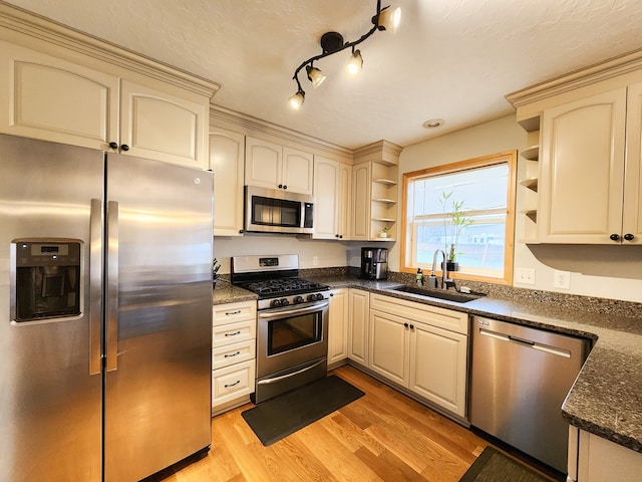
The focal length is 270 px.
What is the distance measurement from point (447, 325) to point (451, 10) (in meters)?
1.89

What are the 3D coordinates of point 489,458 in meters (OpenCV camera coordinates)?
(1.05, 1.36, 1.67)

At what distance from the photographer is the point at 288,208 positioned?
8.87ft

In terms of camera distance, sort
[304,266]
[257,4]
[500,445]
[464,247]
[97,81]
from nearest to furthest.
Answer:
[257,4], [97,81], [500,445], [464,247], [304,266]

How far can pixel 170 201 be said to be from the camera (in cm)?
148

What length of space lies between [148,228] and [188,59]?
106cm

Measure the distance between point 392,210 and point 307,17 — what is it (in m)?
2.24

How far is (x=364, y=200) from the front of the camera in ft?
10.2

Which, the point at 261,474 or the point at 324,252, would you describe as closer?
the point at 261,474

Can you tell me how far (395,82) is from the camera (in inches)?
70.8

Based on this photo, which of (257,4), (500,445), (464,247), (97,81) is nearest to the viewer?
(257,4)

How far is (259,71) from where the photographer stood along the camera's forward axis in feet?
5.68

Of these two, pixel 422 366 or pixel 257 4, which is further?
pixel 422 366

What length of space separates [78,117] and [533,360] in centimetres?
293

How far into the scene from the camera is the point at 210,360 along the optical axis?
168cm

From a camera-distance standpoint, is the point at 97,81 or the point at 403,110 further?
the point at 403,110

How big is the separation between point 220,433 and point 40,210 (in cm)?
173

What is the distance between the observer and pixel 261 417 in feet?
6.67

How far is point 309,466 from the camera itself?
1613 mm

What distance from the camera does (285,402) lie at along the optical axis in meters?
2.22

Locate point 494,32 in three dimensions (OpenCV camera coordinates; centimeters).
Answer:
(87, -105, 134)

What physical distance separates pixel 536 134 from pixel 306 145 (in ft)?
6.55

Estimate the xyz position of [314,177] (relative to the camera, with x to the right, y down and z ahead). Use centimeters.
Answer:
(-7, -70, 292)
